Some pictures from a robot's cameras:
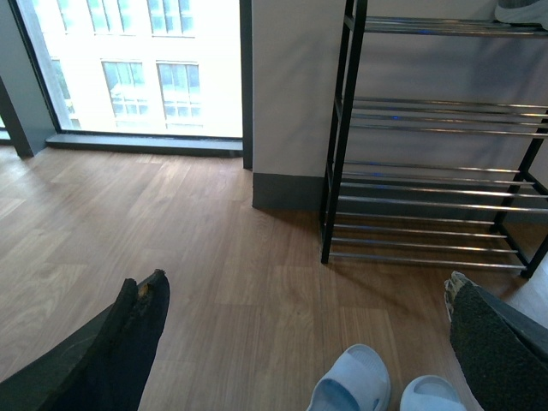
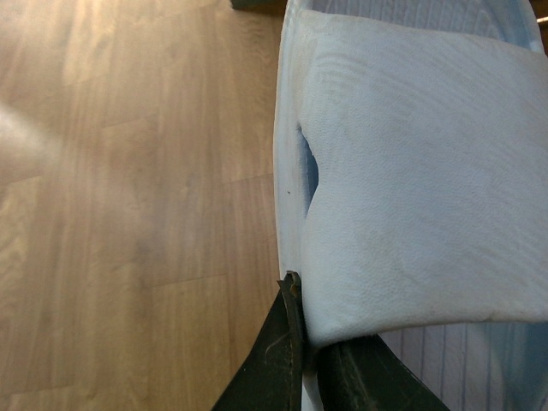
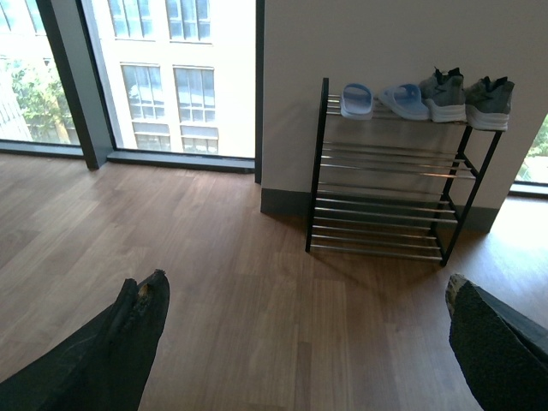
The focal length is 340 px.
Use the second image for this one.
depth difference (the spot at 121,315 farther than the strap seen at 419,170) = 40.3 cm.
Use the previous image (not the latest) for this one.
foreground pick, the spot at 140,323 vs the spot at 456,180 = The spot at 456,180.
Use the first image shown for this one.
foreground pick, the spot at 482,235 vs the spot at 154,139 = The spot at 482,235.
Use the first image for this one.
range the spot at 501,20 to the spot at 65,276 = 105.1 cm.
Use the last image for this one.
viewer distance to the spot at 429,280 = 100.0 cm.
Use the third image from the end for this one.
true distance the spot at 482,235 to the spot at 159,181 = 99.3 cm.
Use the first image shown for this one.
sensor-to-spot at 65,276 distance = 78.7 cm.
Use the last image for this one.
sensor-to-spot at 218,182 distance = 146.9 cm.
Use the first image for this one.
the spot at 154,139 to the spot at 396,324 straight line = 116.4 cm.
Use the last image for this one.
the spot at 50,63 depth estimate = 158.5 cm.
